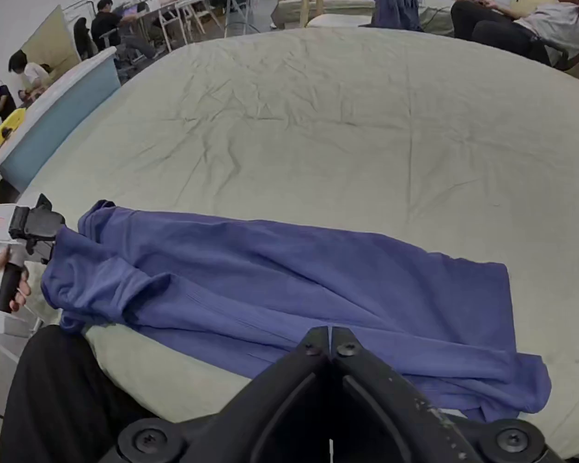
- Need the farther of the surface at x=165, y=208 and the surface at x=302, y=48 from the camera.
- the surface at x=302, y=48
- How far off is the surface at x=179, y=11 from whoever took this picture?
- 109.2 inches
- please estimate depth for the surface at x=153, y=146
- 18.3 inches
